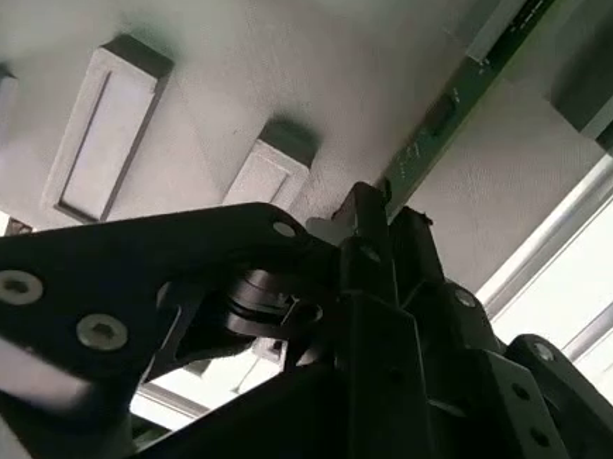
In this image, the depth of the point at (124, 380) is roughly 7.1 cm.
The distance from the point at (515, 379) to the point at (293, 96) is 10.2 cm.
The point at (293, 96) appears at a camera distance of 16.2 cm.
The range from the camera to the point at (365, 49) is 15.4 cm.
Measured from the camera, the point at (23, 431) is 6.9 cm away.
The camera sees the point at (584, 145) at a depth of 16.0 cm.
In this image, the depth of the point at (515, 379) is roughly 9.3 cm.
